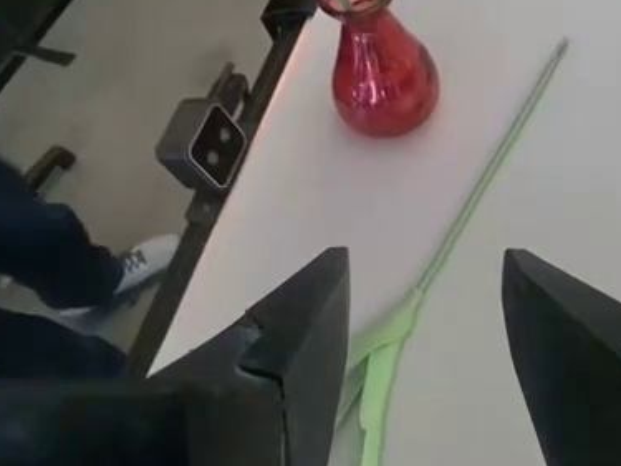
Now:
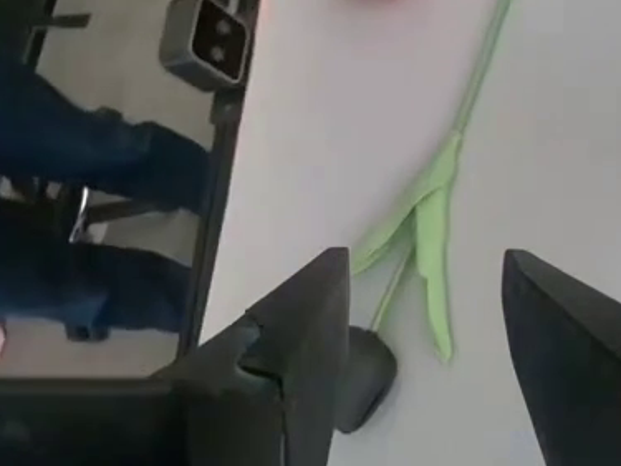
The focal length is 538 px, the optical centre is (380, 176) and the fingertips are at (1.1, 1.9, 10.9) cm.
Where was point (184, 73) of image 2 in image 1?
[174, 168]
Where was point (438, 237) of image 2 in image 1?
[383, 390]
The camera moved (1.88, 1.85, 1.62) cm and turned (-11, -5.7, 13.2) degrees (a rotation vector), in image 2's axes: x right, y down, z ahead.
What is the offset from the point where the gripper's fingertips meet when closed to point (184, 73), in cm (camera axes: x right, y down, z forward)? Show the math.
In image 1: (174, 168)
Lens distortion: small
Corrected for the turn = (174, 168) rotated by (11, 5.7, -13.2) degrees = (223, 107)
Shift in x = 223 - 184 = 39 px
Pixels from centre = 223 - 380 = -157 px
Depth = (focal length * move right - pixels from centre * move ahead) / shift = (538 * 1.88 - (-157) * 1.62) / 39 = (1011.44 - (-254.34)) / 39 = 1265.78 / 39 = 32.5 cm
Right of the camera = (x - centre x) * depth / focal length = (184 - 380) * 32.5 / 538 = -11.8 cm
Down from the camera = (y - centre y) * depth / focal length = (73 - 176) * 32.5 / 538 = -6.2 cm
From the fingertips = (right, down, depth) - fingertips = (-11.8, -6.2, 32.5) - (1.1, 1.9, 10.9) = (-12.9, -8.1, 21.6) cm
Would the fingertips close on that exact spot? no
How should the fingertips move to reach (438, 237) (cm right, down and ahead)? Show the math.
In image 1: (383, 390)
Lens distortion: small
Corrected for the turn = (383, 390) rotated by (11, 5.7, -13.2) degrees = (470, 268)
Shift in x = 470 - 438 = 32 px
Pixels from centre = 470 - 380 = 90 px
Depth = (focal length * move right - pixels from centre * move ahead) / shift = (538 * 1.88 - 90 * 1.62) / 32 = (1011.44 - 145.8) / 32 = 865.64 / 32 = 27.1 cm
Right of the camera = (x - centre x) * depth / focal length = (438 - 380) * 27.1 / 538 = 2.9 cm
Down from the camera = (y - centre y) * depth / focal length = (237 - 176) * 27.1 / 538 = 3.1 cm
From the fingertips = (right, down, depth) - fingertips = (2.9, 3.1, 27.1) - (1.1, 1.9, 10.9) = (1.8, 1.2, 16.2) cm
Would the fingertips close on that exact spot? no
